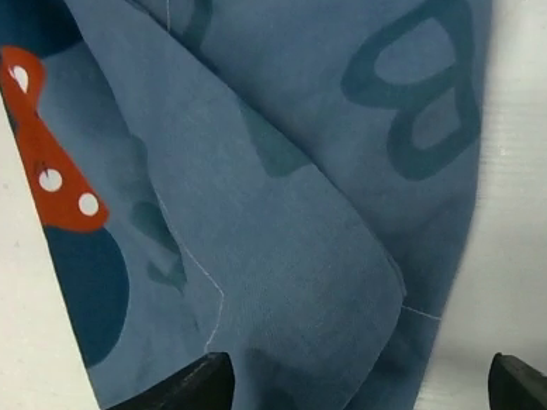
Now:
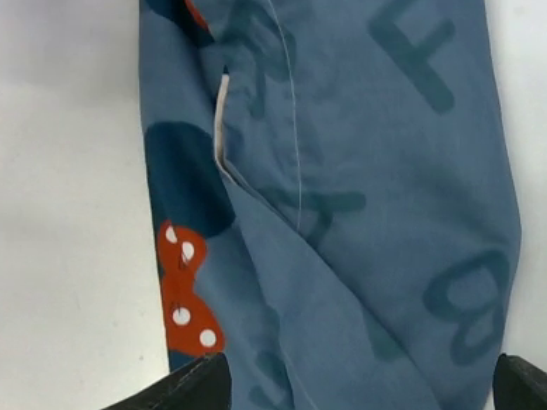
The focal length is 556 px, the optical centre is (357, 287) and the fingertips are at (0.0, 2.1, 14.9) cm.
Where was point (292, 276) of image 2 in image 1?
[149, 81]
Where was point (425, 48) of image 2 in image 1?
out of view
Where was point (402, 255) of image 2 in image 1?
[309, 27]
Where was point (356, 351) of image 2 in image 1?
[238, 168]
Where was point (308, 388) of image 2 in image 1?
[185, 237]
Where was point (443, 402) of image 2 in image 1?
[385, 232]
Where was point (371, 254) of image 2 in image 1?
[269, 38]
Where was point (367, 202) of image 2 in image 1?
out of view
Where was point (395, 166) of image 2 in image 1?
out of view
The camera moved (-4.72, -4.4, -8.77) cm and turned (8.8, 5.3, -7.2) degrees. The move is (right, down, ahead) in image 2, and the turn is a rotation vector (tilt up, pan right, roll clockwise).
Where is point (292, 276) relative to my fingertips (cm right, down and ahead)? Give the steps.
Match in image 1: (149, 81)
Lens distortion: small
With the camera's turn undone = (149, 81) rotated by (-8.8, -5.3, 7.2) degrees = (122, 141)
Shift in x = 122 - 292 = -170 px
Pixels from centre = 122 - 357 = -235 px
Depth = (focal length * move right - pixels from centre * move ahead) / shift = (556 * (-4.72) - (-235) * (-8.77)) / (-170) = (-2624.32 - 2060.95) / (-170) = -4685.27 / (-170) = 27.6 cm
Right of the camera = (x - centre x) * depth / focal length = (292 - 357) * 27.6 / 556 = -3.2 cm
Down from the camera = (y - centre y) * depth / focal length = (276 - 287) * 27.6 / 556 = -0.5 cm
Offset = (right, down, depth) - fingertips = (-3.2, -0.5, 27.6) - (0.0, 2.1, 14.9) = (-3.2, -2.6, 12.7) cm
Is that point where the fingertips would close? no
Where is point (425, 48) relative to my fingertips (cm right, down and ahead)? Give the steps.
Match in image 1: out of view, so can't triangulate
Estimated depth ≈ 25.8 cm
Right of the camera = (x - centre x) * depth / focal length = (425 - 357) * 25.8 / 556 = 3.2 cm
Down from the camera = (y - centre y) * depth / focal length = (48 - 287) * 25.8 / 556 = -11.1 cm
Offset = (right, down, depth) - fingertips = (3.2, -11.1, 25.8) - (0.0, 2.1, 14.9) = (3.2, -13.2, 10.9) cm
Is that point where the fingertips would close? no
